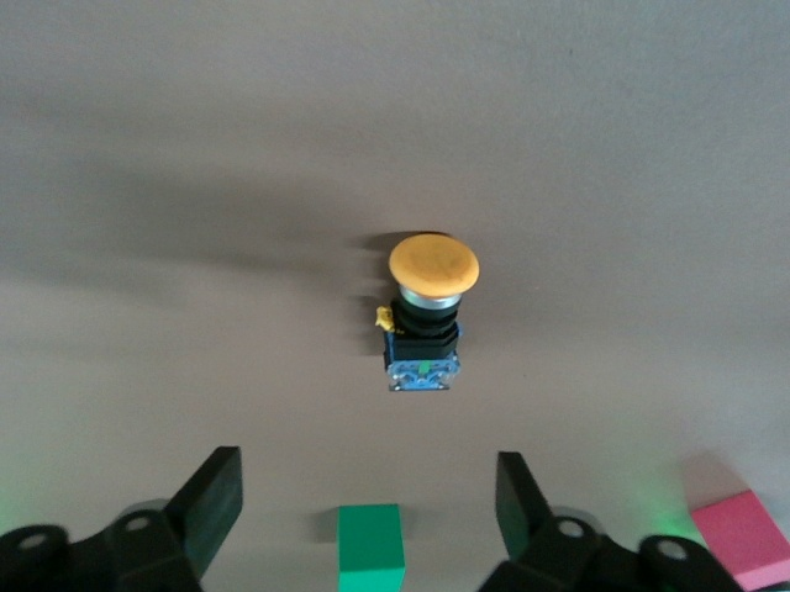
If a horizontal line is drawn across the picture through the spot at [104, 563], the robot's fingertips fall above it.
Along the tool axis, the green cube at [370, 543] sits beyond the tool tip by 0.183 m.
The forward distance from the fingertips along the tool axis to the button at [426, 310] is 0.050 m.
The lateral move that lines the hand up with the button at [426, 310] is 0.022 m right.
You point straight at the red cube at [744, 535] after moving 0.318 m right and 0.169 m down.
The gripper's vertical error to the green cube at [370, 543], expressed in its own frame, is 0.137 m down.
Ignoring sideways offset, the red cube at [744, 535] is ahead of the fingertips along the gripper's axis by 0.246 m.
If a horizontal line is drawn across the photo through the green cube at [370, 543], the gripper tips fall above it.
